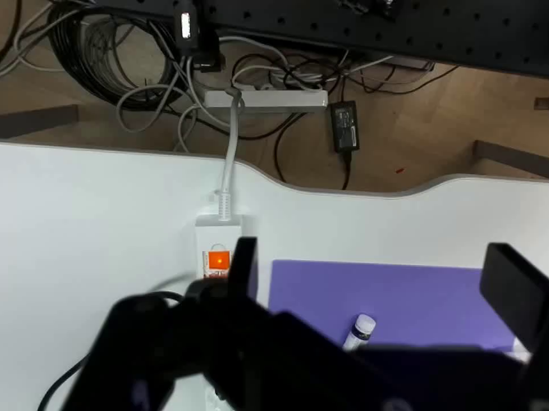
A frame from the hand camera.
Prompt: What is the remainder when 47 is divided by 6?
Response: The remainder is 5.

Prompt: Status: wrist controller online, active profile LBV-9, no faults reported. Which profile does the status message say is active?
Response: The active profile is LBV-9.

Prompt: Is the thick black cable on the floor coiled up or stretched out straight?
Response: Coiled up

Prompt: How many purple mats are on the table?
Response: One

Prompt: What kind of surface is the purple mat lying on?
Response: A white tabletop

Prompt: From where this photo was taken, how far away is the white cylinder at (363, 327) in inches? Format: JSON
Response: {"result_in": 19.4}

